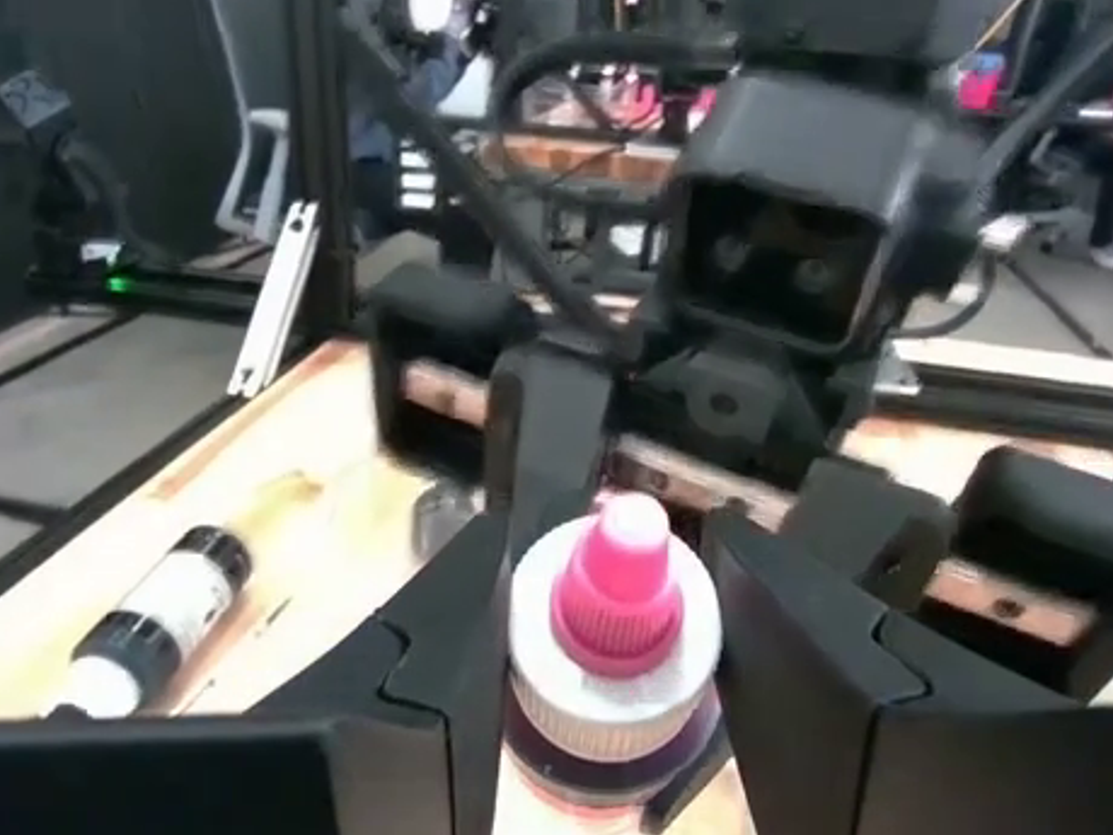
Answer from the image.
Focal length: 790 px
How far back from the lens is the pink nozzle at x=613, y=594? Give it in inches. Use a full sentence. Along the camera's viewing axis, the pink nozzle at x=613, y=594 is 3.1 in out.
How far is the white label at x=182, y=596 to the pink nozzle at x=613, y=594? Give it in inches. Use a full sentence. Measured in 3D, the distance from the white label at x=182, y=596 to the pink nozzle at x=613, y=594 is 11.1 in.
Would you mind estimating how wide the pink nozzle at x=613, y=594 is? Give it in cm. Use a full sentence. Edge to edge, the pink nozzle at x=613, y=594 spans 1.2 cm.
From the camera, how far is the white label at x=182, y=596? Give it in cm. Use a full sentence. Measured from the camera, the white label at x=182, y=596 is 31.2 cm away.
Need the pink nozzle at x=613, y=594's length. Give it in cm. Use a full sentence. At full length, the pink nozzle at x=613, y=594 measures close to 1.9 cm.
